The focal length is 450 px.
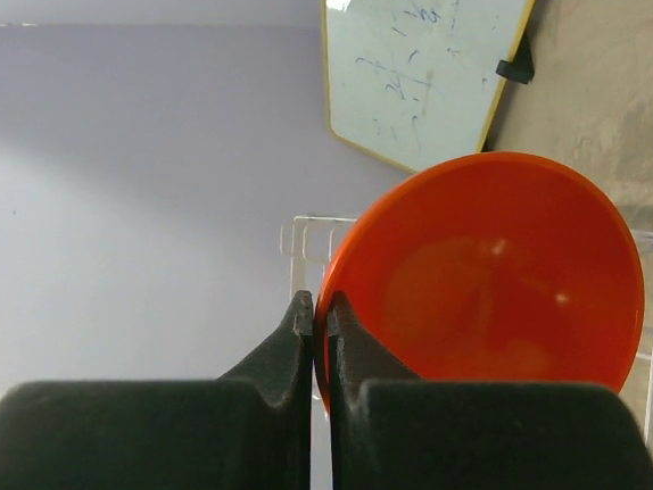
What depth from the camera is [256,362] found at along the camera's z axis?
0.284 ft

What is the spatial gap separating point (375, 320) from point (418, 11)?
370 millimetres

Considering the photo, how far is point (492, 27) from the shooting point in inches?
15.64

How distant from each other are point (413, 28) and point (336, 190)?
0.809ft

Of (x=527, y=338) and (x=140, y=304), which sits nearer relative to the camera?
(x=527, y=338)

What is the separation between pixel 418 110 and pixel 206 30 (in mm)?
352

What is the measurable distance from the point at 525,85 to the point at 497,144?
91mm

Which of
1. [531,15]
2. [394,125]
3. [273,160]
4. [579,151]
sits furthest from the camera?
[273,160]

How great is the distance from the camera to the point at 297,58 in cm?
63.9

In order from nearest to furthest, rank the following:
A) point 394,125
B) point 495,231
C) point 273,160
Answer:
point 495,231 < point 394,125 < point 273,160

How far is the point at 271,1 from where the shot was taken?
0.588 meters

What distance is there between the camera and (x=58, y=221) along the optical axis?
683 millimetres

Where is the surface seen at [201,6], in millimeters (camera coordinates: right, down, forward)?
(-170, -326, 609)

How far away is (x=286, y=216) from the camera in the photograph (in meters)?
0.644

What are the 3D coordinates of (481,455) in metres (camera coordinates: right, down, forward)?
(0.011, 0.015, 0.031)

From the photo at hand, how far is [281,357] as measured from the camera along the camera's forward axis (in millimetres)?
89

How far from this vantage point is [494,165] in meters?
0.139

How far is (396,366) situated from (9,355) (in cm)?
81.7

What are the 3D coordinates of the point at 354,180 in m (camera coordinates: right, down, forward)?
(0.039, -0.091, 0.632)

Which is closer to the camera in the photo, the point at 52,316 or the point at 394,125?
the point at 394,125

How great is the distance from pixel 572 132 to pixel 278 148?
41.5 centimetres

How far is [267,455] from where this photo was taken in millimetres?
46
